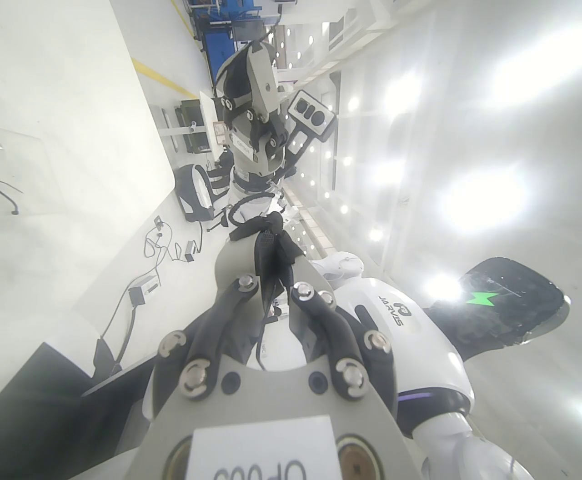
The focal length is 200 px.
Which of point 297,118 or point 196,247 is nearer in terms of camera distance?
point 297,118

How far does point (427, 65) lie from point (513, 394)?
5.793 metres

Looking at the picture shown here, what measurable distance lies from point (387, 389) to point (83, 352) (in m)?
0.918

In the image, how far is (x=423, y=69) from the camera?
381.2 centimetres

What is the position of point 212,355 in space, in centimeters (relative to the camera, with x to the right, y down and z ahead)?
(-2.2, 3.7, 6.5)

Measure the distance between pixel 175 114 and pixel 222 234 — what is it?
2112 mm

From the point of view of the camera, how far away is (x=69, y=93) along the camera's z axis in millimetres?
353

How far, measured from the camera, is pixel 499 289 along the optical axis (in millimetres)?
449

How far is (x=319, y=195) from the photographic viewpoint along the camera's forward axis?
279.09 inches

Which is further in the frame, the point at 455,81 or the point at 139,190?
the point at 455,81

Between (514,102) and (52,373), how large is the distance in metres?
5.087

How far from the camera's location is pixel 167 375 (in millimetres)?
64

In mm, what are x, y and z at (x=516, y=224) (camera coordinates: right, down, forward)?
(3545, -207, 3036)

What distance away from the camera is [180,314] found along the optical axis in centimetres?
202.5

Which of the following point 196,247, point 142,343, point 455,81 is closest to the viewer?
point 142,343

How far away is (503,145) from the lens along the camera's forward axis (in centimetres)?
302.5

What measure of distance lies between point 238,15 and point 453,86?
15.318ft

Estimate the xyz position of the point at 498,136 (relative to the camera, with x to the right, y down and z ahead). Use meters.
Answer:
(3.297, -1.538, 3.059)

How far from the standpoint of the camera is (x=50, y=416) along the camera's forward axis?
0.493m

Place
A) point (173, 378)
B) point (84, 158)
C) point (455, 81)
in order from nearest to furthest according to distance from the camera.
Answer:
point (173, 378) < point (84, 158) < point (455, 81)

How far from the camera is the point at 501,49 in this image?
289.3 centimetres

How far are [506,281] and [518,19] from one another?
15.247 feet

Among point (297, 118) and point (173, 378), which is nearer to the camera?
point (173, 378)
